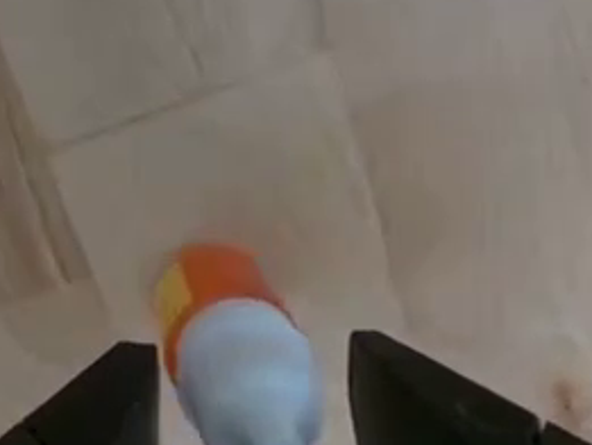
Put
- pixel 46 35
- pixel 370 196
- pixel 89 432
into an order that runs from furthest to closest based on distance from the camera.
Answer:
pixel 370 196, pixel 46 35, pixel 89 432

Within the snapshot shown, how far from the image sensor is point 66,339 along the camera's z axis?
0.372 ft

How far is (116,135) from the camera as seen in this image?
107 mm

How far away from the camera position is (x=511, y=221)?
0.13 m

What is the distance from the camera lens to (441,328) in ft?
0.43

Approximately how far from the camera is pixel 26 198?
10.6 centimetres

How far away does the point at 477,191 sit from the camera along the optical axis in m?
0.13

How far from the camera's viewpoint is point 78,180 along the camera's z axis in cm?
10.7

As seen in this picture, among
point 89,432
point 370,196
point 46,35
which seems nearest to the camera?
point 89,432

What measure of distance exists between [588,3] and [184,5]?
0.206ft

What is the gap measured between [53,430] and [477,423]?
0.139ft

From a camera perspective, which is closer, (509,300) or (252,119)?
(252,119)

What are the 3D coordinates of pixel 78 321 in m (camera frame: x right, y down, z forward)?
(-0.035, 0.016, 0.113)

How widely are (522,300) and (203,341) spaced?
63 mm

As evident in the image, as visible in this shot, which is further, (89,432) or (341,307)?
(341,307)

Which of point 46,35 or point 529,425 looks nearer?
point 529,425

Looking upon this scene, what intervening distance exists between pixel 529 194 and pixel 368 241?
2.8cm

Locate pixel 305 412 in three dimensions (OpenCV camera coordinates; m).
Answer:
(0.001, 0.024, 0.095)

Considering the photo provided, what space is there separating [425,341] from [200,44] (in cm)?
6.4

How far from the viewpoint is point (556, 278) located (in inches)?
5.29

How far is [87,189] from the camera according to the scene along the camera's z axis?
0.354 ft

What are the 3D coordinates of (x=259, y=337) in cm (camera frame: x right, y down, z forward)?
(-0.5, 1.5, 9.6)

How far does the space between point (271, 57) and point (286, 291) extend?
0.04 m
